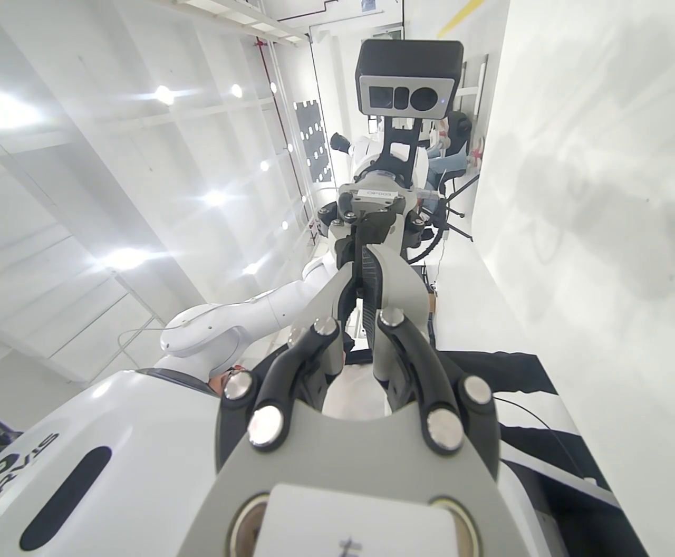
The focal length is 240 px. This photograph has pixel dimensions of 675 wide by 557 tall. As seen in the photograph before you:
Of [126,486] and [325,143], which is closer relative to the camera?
[126,486]

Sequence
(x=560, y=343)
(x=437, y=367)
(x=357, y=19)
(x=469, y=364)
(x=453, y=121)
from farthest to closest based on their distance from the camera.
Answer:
1. (x=357, y=19)
2. (x=453, y=121)
3. (x=469, y=364)
4. (x=560, y=343)
5. (x=437, y=367)

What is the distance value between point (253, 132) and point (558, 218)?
19.944 ft

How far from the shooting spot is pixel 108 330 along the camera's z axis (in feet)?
10.52

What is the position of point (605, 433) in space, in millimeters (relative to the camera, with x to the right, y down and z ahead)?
(183, 128, 172)

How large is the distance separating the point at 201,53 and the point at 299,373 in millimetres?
6042

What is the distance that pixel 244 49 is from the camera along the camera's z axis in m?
4.96

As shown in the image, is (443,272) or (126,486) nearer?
(126,486)

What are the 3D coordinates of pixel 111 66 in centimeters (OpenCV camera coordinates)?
(-318.7, -250.9, 300.9)

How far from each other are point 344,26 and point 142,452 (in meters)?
6.68

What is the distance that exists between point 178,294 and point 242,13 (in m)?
5.25

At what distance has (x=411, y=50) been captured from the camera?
14.9 centimetres

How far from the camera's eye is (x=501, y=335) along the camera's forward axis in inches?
70.72

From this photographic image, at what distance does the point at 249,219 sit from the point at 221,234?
75.0 cm

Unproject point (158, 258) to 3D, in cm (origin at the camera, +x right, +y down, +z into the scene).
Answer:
(-309.4, -3.7, 364.8)

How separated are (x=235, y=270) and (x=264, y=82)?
444.3cm

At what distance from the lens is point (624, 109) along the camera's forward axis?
15.5 centimetres

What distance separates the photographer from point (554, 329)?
22.8 cm

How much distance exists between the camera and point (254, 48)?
17.281 feet

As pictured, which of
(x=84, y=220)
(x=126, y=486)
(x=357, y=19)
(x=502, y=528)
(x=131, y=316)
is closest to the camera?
(x=502, y=528)

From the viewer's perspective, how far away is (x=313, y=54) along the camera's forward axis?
5104mm

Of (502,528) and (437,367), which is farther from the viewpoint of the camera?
(437,367)

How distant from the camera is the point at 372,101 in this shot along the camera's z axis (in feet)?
0.54
